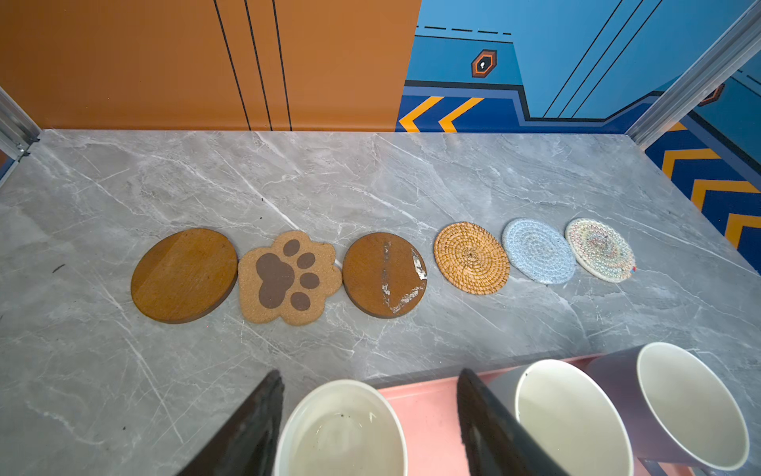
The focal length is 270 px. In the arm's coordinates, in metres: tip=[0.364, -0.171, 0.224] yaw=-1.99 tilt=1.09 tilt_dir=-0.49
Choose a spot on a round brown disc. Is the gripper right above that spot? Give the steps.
Round brown disc: at (183, 276)
Where the gripper would land: (338, 419)
Gap right in the image ≈ -0.186 m
Gap up in the image ≈ 0.130 m
Image right, in the arm's axes = (cos(yaw), sin(yaw)) = (cos(-1.99), sin(-1.99)) = (-0.407, -0.913)
Image up, in the arm's axes = (-sin(yaw), cos(yaw)) = (0.913, -0.407)
Move = gap right × image right + gap up × image up = -0.186 × (-0.407, -0.913) + 0.130 × (0.913, -0.407) = (0.194, 0.117) m
New position = tip + move = (0.364, -0.171) + (0.194, 0.117) = (0.558, -0.054) m
Distance to move = √(0.194² + 0.117²) = 0.227 m
Lined up (within 0.02 m)? 0.227 ≥ 0.02, so no
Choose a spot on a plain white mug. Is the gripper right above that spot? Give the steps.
Plain white mug: at (342, 428)
Where the gripper would land: (338, 419)
Gap right in the image ≈ 0.003 m
Gap up in the image ≈ -0.007 m
Image right, in the arm's axes = (cos(yaw), sin(yaw)) = (cos(-1.99), sin(-1.99)) = (-0.407, -0.913)
Image up, in the arm's axes = (-sin(yaw), cos(yaw)) = (0.913, -0.407)
Move = gap right × image right + gap up × image up = 0.003 × (-0.407, -0.913) + (-0.007) × (0.913, -0.407) = (-0.008, 0.000) m
New position = tip + move = (0.364, -0.171) + (-0.008, 0.000) = (0.356, -0.171) m
Distance to move = √((-0.008)² + 0.000²) = 0.008 m
Lined up (within 0.02 m)? 0.008 < 0.02, so yes
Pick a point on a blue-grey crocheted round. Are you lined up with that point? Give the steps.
Blue-grey crocheted round: at (538, 250)
Where the gripper would land: (338, 419)
Gap right in the image ≈ 0.282 m
Gap up in the image ≈ 0.193 m
Image right, in the arm's axes = (cos(yaw), sin(yaw)) = (cos(-1.99), sin(-1.99)) = (-0.407, -0.913)
Image up, in the arm's axes = (-sin(yaw), cos(yaw)) = (0.913, -0.407)
Move = gap right × image right + gap up × image up = 0.282 × (-0.407, -0.913) + 0.193 × (0.913, -0.407) = (0.061, -0.336) m
New position = tip + move = (0.364, -0.171) + (0.061, -0.336) = (0.425, -0.507) m
Distance to move = √(0.061² + (-0.336)²) = 0.341 m
Lined up (within 0.02 m)? 0.341 ≥ 0.02, so no
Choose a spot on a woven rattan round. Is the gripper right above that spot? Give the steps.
Woven rattan round: at (472, 258)
Where the gripper would land: (338, 419)
Gap right in the image ≈ 0.175 m
Gap up in the image ≈ 0.177 m
Image right, in the arm's axes = (cos(yaw), sin(yaw)) = (cos(-1.99), sin(-1.99)) = (-0.407, -0.913)
Image up, in the arm's axes = (-sin(yaw), cos(yaw)) = (0.913, -0.407)
Move = gap right × image right + gap up × image up = 0.175 × (-0.407, -0.913) + 0.177 × (0.913, -0.407) = (0.090, -0.232) m
New position = tip + move = (0.364, -0.171) + (0.090, -0.232) = (0.454, -0.403) m
Distance to move = √(0.090² + (-0.232)²) = 0.249 m
Lined up (within 0.02 m)? 0.249 ≥ 0.02, so no
